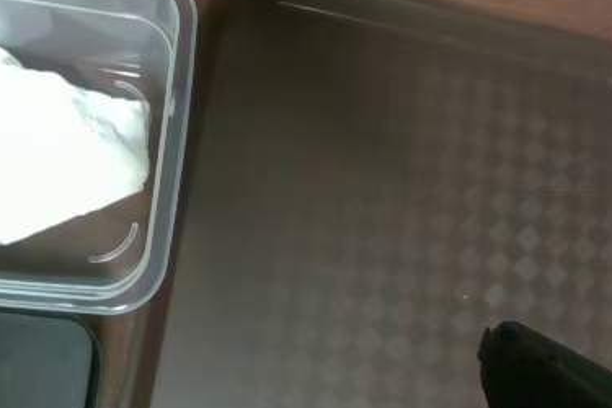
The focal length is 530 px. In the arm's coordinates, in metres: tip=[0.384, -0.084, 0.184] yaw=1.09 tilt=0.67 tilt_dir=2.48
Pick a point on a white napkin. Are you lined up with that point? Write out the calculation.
White napkin: pixel (30, 157)
Where the gripper would land, going straight down: (180, 303)
Offset right in the picture ~ -0.078 m
Offset up in the picture ~ 0.072 m
Picture right, in the arm's axes = (cos(yaw), sin(yaw)) = (cos(1.09), sin(1.09)) = (0.462, 0.887)
Picture up, in the arm's axes = (-sin(yaw), cos(yaw)) = (-0.887, 0.462)
Move = offset right * picture right + offset up * picture up = -0.078 * (0.462, 0.887) + 0.072 * (-0.887, 0.462) = (-0.100, -0.036) m
Target = tip + move = (0.384, -0.084) + (-0.100, -0.036) = (0.284, -0.120) m
Length of the move = sqrt((-0.100)**2 + (-0.036)**2) = 0.106 m
Lined up (within 0.02 m)? 0.106 >= 0.02, so no
